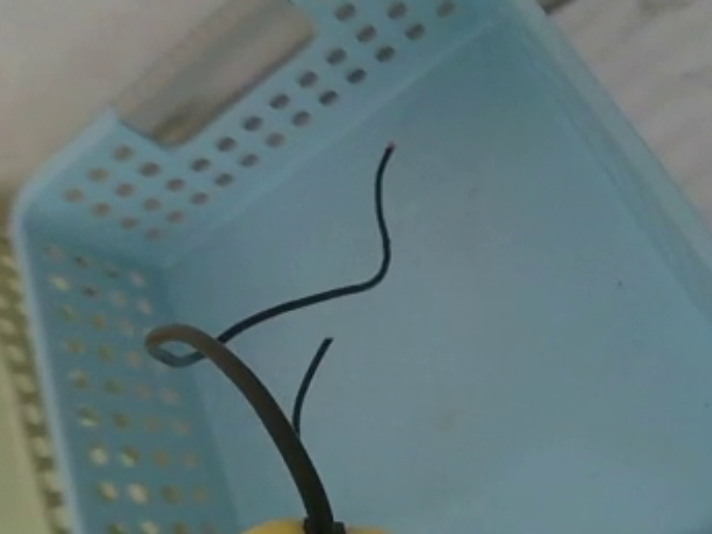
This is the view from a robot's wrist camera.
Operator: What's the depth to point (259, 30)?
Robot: 29.8 centimetres
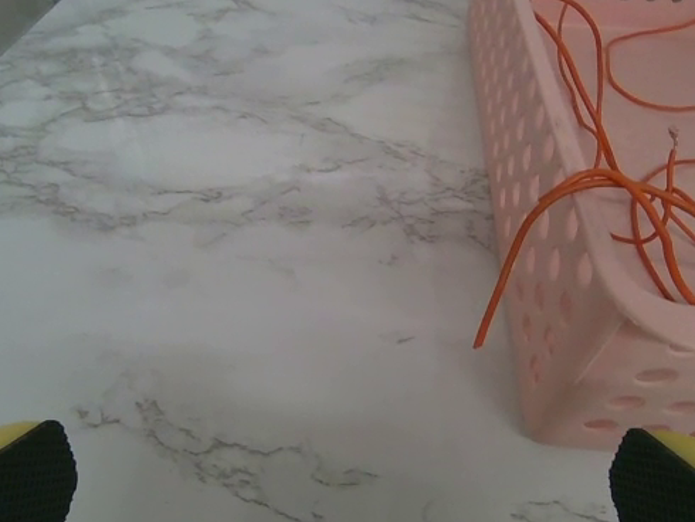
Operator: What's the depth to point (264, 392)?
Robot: 18.0 centimetres
